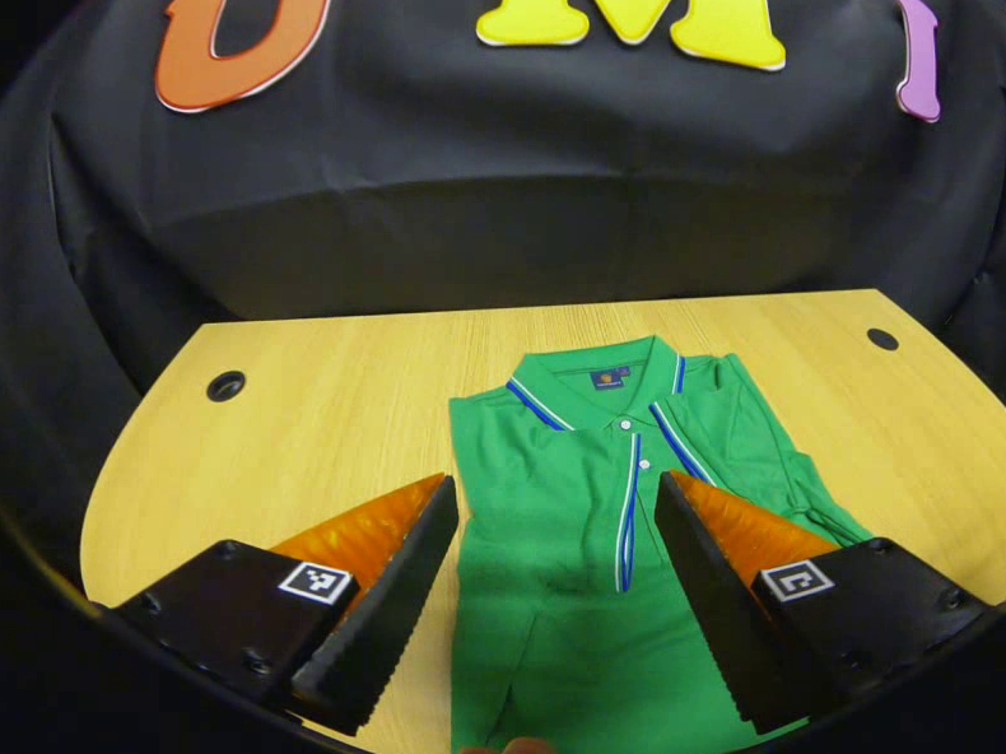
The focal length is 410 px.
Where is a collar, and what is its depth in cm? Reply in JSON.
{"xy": [563, 405], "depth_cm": 32.9}
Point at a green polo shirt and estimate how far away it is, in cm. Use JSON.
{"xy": [569, 541], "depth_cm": 21.4}
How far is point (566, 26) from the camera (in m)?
0.292
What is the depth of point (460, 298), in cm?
46.1
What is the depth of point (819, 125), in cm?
37.0
